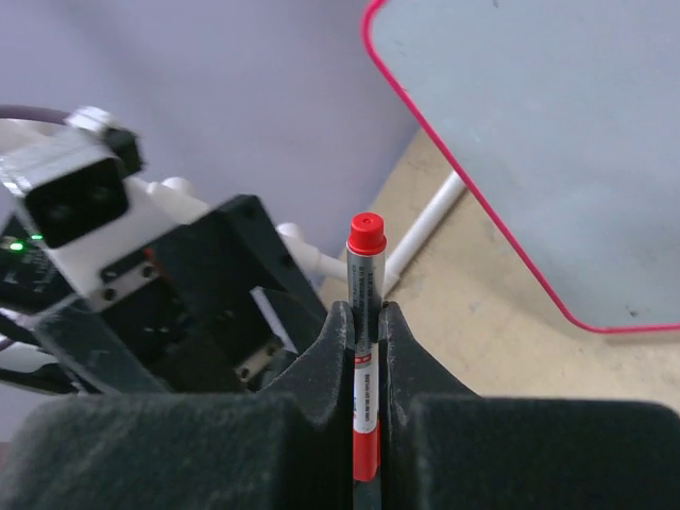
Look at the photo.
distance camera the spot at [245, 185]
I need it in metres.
0.757 metres.
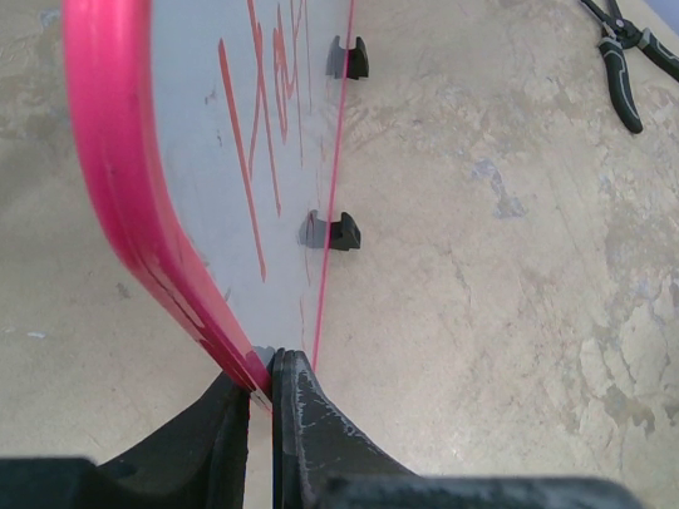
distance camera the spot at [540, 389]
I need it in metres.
0.393 metres.
